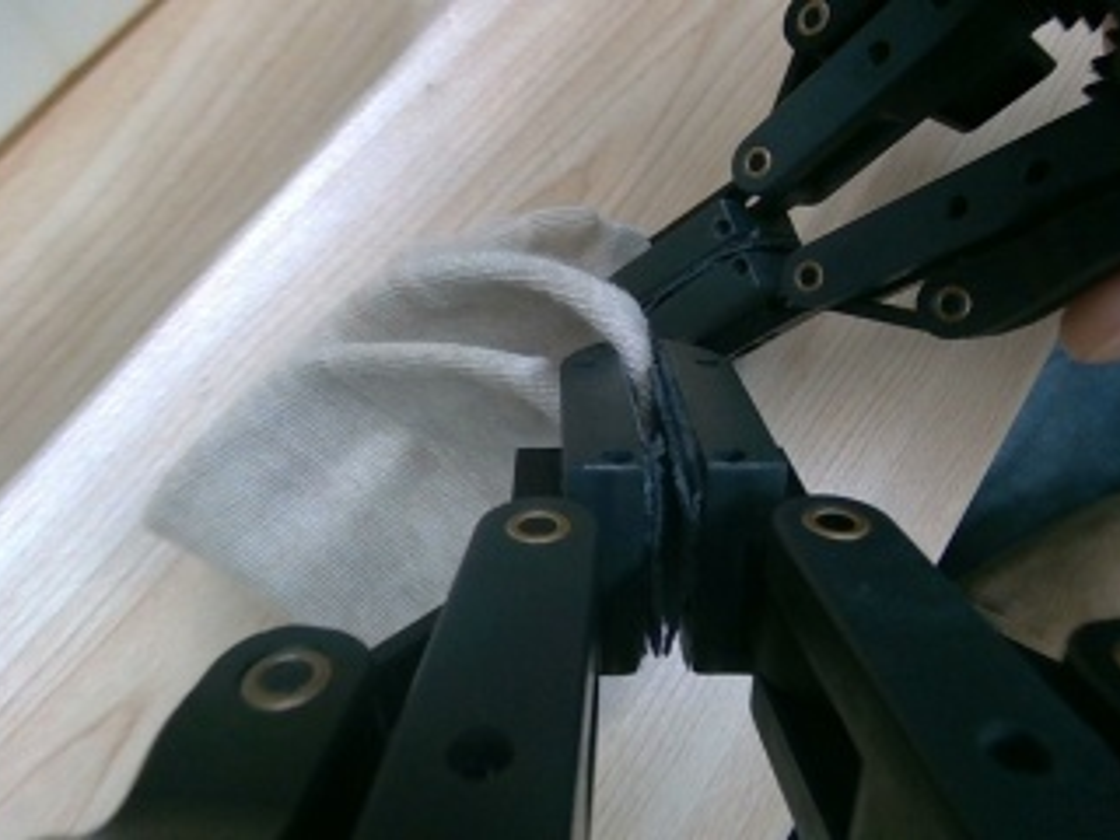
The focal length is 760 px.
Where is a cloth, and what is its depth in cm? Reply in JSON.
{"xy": [334, 488], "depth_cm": 13.9}
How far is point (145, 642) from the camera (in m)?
0.142
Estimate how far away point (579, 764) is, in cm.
5.0
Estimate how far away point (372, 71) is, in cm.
16.8
